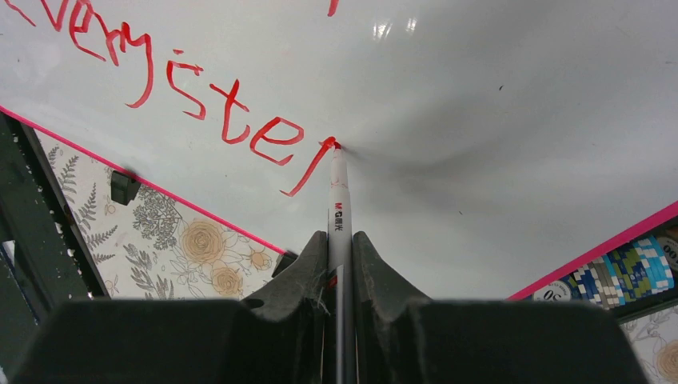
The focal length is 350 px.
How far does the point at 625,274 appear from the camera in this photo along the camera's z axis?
233mm

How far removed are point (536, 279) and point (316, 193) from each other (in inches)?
5.41

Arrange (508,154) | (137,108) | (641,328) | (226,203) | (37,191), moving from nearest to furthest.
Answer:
(508,154)
(137,108)
(226,203)
(641,328)
(37,191)

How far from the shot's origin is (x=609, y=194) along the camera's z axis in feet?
0.475

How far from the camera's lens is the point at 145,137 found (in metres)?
0.237

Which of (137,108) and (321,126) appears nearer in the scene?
(321,126)

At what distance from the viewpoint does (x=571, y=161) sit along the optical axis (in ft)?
0.463

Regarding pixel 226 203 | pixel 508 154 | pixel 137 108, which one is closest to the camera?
pixel 508 154

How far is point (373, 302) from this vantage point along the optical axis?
2.93 inches

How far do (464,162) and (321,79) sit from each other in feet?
0.251

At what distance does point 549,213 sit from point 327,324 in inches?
4.72

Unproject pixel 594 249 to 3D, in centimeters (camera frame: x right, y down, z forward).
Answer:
(12.3, 2.6, 16.7)

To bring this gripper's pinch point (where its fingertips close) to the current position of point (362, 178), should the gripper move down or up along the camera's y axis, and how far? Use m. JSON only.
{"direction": "up", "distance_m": 0.028}

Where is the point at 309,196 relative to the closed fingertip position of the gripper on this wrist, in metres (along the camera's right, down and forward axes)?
(-0.020, -0.018, 0.070)

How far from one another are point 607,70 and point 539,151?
0.123 ft

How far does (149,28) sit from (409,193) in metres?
0.158

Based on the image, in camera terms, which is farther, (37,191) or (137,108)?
(37,191)

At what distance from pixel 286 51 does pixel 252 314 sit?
14.0cm

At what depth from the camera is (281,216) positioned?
245 millimetres

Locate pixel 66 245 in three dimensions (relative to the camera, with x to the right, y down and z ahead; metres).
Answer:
(-0.260, 0.046, 0.323)

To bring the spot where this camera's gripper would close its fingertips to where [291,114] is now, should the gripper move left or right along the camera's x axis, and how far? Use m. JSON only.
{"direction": "left", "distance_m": 0.025}

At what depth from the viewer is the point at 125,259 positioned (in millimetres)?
321

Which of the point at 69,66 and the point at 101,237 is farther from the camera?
the point at 101,237

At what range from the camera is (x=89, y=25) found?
18.6 centimetres

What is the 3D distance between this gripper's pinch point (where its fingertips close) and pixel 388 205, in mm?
58

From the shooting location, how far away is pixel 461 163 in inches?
6.35

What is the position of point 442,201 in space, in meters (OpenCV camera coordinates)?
(0.053, 0.003, 0.182)
